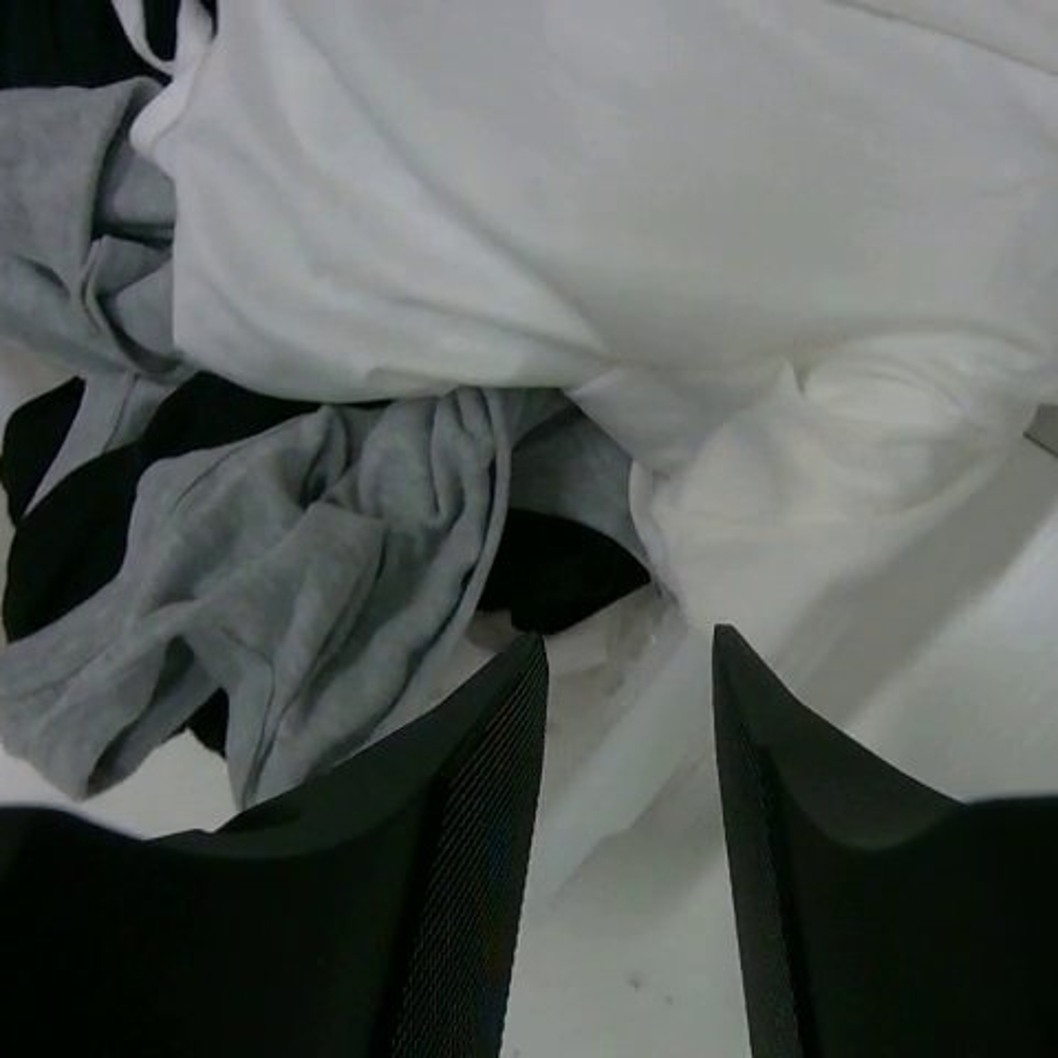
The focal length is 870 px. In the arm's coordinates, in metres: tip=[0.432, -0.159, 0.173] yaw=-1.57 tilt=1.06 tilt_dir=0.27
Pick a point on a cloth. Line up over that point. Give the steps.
Cloth: at (807, 241)
Where the gripper would land: (842, 645)
Gap right in the image ≈ 0.023 m (as if seen from straight overhead; perspective puts the point's pixel left of the landing spot)
Gap up in the image ≈ 0.087 m
Image right, in the arm's axes = (cos(yaw), sin(yaw)) = (cos(-1.57), sin(-1.57)) = (0.001, -1.000)
Image up, in the arm's axes = (-sin(yaw), cos(yaw)) = (1.000, 0.001)
Move = gap right · image right + gap up · image up = 0.023 · (0.001, -1.000) + 0.087 · (1.000, 0.001) = (0.087, -0.023) m
Target = tip + move = (0.432, -0.159) + (0.087, -0.023) = (0.519, -0.182) m
Distance to move = √(0.087² + (-0.023)²) = 0.090 m
Lined up to begin with (within 0.02 m)? 0.090 ≥ 0.02, so no
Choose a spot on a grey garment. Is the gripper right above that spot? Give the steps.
Grey garment: at (62, 219)
Where the gripper would land: (842, 645)
Gap right in the image ≈ -0.203 m
Gap up in the image ≈ 0.135 m
Image right, in the arm's axes = (cos(yaw), sin(yaw)) = (cos(-1.57), sin(-1.57)) = (0.001, -1.000)
Image up, in the arm's axes = (-sin(yaw), cos(yaw)) = (1.000, 0.001)
Move = gap right · image right + gap up · image up = -0.203 · (0.001, -1.000) + 0.135 · (1.000, 0.001) = (0.135, 0.203) m
Target = tip + move = (0.432, -0.159) + (0.135, 0.203) = (0.567, 0.044) m
Distance to move = √(0.135² + 0.203²) = 0.244 m
Lined up (within 0.02 m)? 0.244 ≥ 0.02, so no
